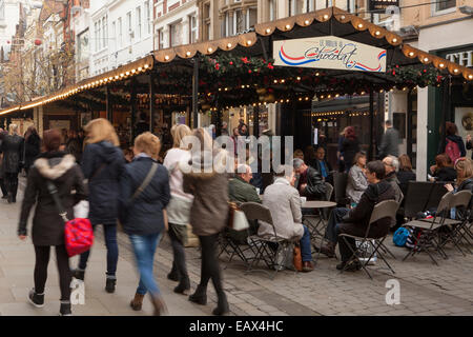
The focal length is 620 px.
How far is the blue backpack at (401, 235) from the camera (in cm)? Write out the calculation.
Edges: (401, 226), (401, 247)
True size ≈ 31.0 cm
Size in pixels = 247 − 226 = 21 px
Distance = focal length × true size ÷ size in pixels = 620 × 31.0 ÷ 21 = 915.2 cm
